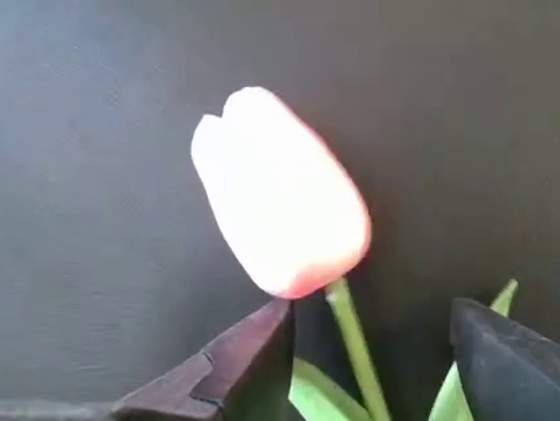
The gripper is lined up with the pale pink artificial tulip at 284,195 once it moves 2.2 cm left and 3.4 cm up.
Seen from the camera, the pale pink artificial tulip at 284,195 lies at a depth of 9.3 cm.
